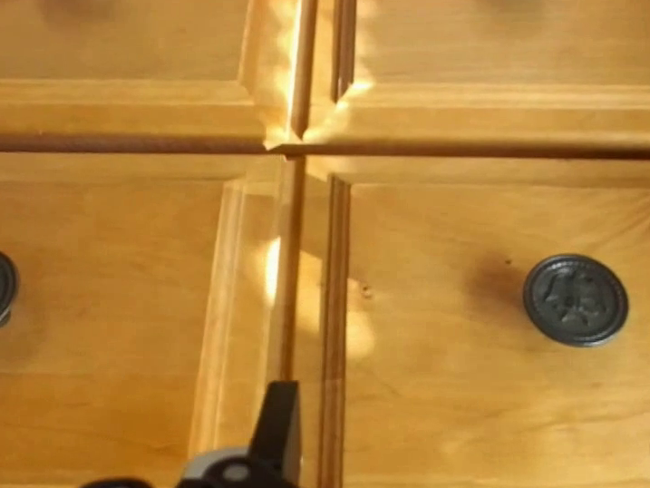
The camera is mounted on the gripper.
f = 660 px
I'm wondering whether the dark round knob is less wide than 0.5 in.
Nope.
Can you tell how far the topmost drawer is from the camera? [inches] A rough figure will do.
9 in.
